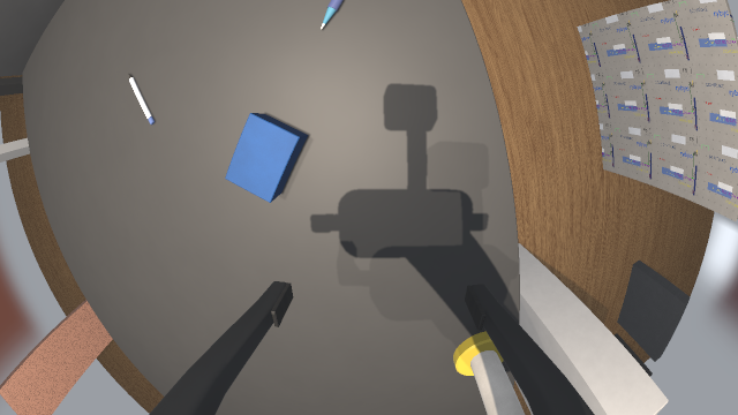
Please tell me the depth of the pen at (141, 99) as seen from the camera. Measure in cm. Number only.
22.4
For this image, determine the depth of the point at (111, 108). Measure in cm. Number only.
22.8
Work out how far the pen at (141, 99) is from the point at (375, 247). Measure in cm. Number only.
34.6
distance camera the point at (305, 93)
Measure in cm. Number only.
24.0
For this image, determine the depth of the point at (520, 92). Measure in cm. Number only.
107.3
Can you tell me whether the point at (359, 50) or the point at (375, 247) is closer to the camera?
point at (359, 50)
